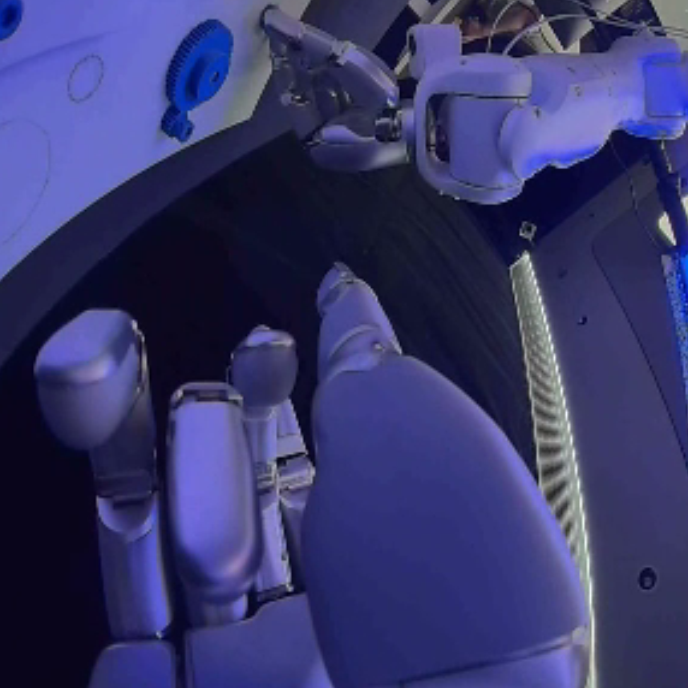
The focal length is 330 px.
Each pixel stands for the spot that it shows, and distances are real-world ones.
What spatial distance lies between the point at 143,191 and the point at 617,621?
5.184 ft

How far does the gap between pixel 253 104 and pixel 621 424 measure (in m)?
1.65

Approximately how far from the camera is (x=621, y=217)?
1.67m

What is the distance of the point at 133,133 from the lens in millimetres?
195

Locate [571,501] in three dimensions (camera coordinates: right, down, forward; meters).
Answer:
(1.011, 0.528, 1.147)

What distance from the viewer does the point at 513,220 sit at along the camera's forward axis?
2252 mm

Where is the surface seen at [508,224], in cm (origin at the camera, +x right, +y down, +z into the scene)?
(125.2, -76.3, 227.1)

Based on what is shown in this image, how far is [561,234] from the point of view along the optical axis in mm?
2092

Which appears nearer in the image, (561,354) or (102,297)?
(102,297)

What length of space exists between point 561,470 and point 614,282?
998mm

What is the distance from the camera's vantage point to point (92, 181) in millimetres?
183

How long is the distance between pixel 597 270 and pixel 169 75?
7.426 ft

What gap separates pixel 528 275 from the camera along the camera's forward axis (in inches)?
84.23

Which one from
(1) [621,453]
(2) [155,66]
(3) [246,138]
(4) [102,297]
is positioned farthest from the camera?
(1) [621,453]

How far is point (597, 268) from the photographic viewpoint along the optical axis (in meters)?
1.67

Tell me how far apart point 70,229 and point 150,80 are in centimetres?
11.2

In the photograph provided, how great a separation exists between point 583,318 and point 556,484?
0.85 m

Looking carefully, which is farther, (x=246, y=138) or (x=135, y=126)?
(x=246, y=138)

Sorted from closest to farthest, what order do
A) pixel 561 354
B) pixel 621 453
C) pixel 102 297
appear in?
1. pixel 102 297
2. pixel 621 453
3. pixel 561 354

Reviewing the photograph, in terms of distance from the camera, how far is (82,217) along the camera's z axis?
8.28 inches

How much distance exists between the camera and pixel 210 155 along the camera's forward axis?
1.216 ft

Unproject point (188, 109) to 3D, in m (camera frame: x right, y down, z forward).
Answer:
(-0.121, -0.151, 0.220)
